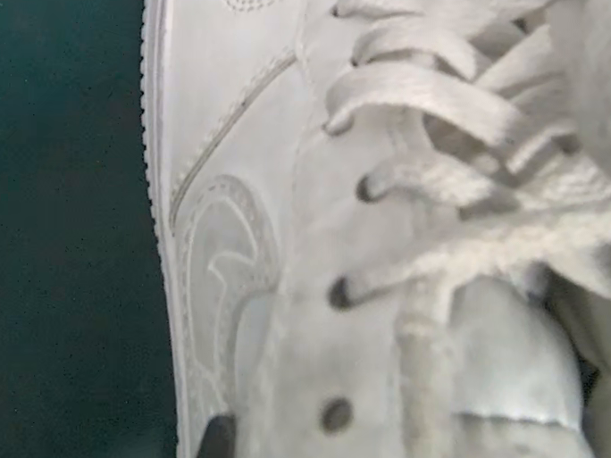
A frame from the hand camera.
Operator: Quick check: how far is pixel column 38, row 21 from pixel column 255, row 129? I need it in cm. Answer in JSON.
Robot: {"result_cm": 7.8}
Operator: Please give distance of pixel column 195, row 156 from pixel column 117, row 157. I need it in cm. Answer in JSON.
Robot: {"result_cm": 3.4}
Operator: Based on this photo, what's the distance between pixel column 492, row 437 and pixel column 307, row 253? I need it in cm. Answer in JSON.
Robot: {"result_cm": 3.3}
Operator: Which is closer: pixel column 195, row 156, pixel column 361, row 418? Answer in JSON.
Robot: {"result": "pixel column 361, row 418"}
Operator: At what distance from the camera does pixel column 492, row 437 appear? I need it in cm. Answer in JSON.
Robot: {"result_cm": 8.5}
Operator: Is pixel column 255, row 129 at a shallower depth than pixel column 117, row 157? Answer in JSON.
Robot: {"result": true}
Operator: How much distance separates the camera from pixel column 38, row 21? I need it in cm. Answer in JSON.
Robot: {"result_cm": 15.4}
